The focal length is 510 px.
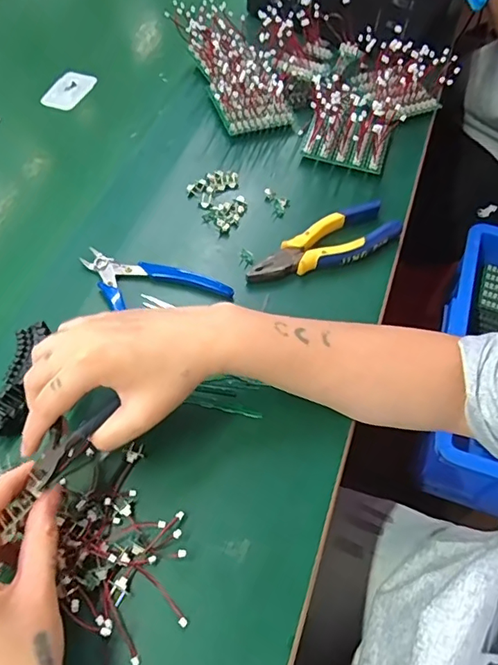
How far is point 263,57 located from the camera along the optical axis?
1.807ft

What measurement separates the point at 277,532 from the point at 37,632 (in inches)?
6.33

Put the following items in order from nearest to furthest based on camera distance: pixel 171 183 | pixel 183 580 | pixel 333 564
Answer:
pixel 183 580 < pixel 333 564 < pixel 171 183

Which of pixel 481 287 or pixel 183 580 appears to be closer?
pixel 183 580

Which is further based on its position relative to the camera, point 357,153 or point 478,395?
point 357,153

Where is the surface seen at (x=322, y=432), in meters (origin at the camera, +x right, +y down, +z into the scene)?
(0.056, 0.076, 0.388)

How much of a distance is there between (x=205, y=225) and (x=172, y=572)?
0.313 metres

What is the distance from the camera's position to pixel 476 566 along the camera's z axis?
37.7 centimetres

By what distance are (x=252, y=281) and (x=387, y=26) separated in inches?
15.92

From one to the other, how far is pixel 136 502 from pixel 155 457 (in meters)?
0.035

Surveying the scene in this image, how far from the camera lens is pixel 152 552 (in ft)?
1.105

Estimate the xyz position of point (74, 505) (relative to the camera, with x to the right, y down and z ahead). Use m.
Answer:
(-0.119, 0.118, 0.346)

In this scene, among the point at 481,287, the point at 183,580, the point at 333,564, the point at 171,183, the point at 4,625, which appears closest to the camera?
the point at 4,625

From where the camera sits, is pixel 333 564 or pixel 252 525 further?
pixel 333 564

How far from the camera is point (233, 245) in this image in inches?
19.35

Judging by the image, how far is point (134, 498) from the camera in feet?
1.172

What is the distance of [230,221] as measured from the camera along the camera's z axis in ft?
1.649

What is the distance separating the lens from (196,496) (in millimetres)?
361

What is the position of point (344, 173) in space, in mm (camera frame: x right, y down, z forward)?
(102, -171, 544)

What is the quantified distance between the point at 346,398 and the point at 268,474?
3.16 inches

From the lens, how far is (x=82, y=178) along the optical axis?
0.527 meters

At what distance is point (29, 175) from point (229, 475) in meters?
0.385

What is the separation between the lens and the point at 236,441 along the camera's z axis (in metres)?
0.385
